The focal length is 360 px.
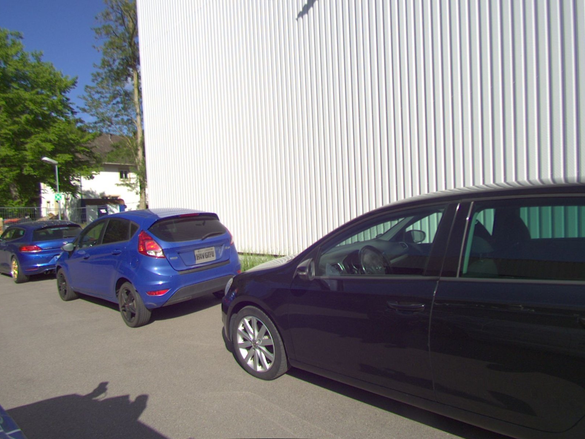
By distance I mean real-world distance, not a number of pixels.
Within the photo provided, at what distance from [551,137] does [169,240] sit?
5.51 m

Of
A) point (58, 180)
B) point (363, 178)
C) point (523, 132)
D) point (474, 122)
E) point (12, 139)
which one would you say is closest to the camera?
point (523, 132)

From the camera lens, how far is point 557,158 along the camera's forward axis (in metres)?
5.46

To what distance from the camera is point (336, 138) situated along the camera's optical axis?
7816 mm

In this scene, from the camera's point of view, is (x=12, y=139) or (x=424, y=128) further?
(x=12, y=139)

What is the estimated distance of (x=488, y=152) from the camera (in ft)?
19.6

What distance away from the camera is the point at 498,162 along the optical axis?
5.95 metres

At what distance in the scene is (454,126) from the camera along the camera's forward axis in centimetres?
631

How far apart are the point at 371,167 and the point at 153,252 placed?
15.0 feet

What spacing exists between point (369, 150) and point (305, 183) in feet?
5.73

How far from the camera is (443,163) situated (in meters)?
6.43

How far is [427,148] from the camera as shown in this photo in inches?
260

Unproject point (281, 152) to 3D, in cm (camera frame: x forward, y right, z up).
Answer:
(884, -28, 158)

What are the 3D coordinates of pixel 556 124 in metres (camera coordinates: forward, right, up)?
(5.44, 3.78, 1.33)

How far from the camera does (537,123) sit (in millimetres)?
5557

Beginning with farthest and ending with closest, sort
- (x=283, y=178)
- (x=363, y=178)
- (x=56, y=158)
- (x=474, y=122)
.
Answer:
(x=56, y=158) > (x=283, y=178) > (x=363, y=178) > (x=474, y=122)

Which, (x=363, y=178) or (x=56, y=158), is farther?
(x=56, y=158)

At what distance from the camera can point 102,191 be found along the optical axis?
4279 cm

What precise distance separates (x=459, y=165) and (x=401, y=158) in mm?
1032

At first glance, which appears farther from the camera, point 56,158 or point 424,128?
point 56,158

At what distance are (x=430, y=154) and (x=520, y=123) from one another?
136 centimetres

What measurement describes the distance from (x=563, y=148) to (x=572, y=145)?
0.10m

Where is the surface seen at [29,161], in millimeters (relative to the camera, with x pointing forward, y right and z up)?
(22462, -16852, 3626)
